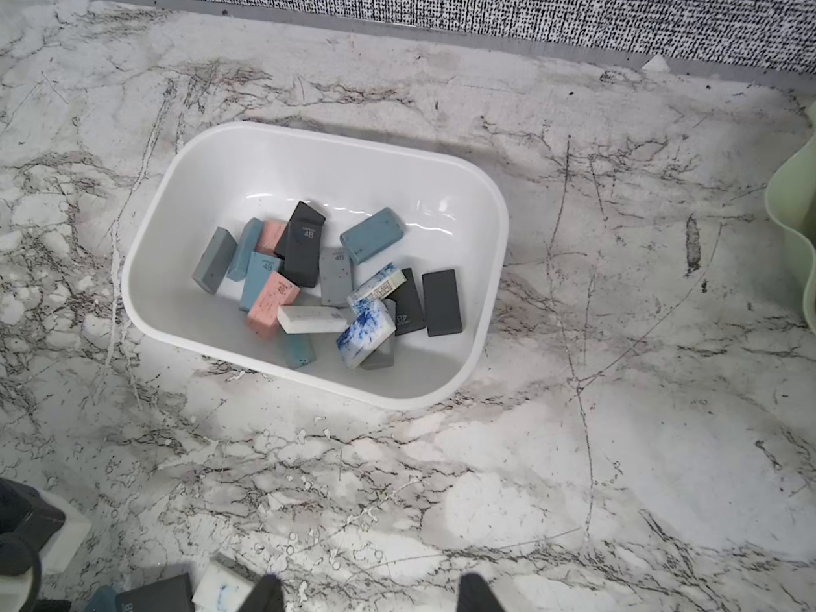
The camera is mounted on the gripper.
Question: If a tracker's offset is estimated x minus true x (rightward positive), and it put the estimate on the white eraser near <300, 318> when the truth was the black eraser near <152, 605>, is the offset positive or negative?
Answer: positive

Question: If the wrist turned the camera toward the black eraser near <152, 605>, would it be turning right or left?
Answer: left

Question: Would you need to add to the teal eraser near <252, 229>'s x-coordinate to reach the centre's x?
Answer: yes

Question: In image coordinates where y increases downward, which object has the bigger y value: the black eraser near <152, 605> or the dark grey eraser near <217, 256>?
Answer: the black eraser

